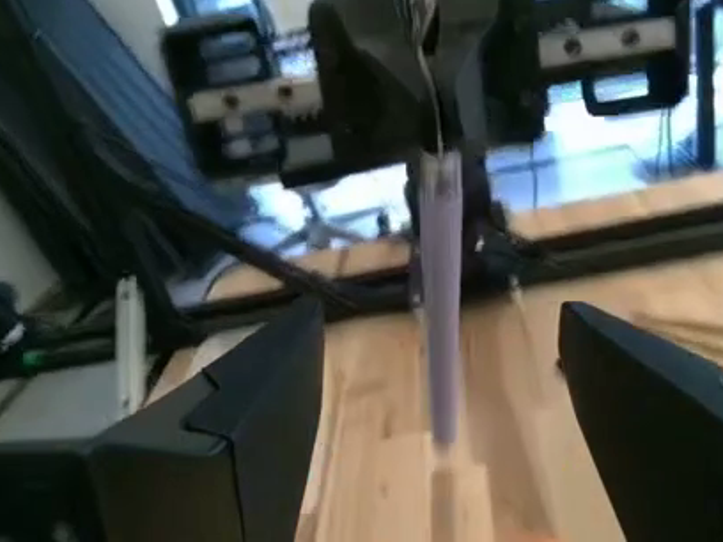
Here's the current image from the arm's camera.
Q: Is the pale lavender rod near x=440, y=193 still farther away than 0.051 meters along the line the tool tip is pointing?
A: No.
